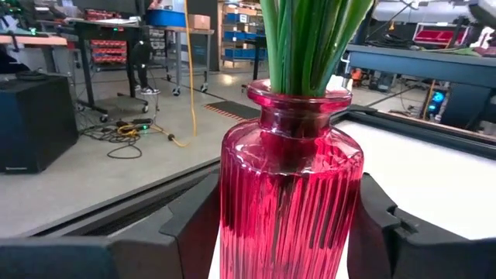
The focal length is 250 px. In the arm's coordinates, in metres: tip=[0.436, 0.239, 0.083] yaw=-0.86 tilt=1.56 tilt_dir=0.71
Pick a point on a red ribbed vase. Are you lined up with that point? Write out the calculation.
Red ribbed vase: at (291, 161)
Where the gripper would land if lowered straight down: below the image
Error right in the image ≈ 0.001 m
Error up in the image ≈ -0.018 m (measured in the arm's xy plane; from this camera angle, the point appears above the landing spot)
Image right, in the arm's axes = (cos(yaw), sin(yaw)) = (cos(-0.86), sin(-0.86)) = (0.652, -0.758)
Image up, in the arm's axes = (-sin(yaw), cos(yaw)) = (0.758, 0.652)
Move = error right × image right + error up × image up = 0.001 × (0.652, -0.758) + (-0.018) × (0.758, 0.652) = (-0.013, -0.012) m
Goal = tip + move = (0.436, 0.239) + (-0.013, -0.012) = (0.423, 0.227) m
Length of the move = √((-0.013)² + (-0.012)²) = 0.018 m
Lined up (within 0.02 m)? 0.018 < 0.02, so yes
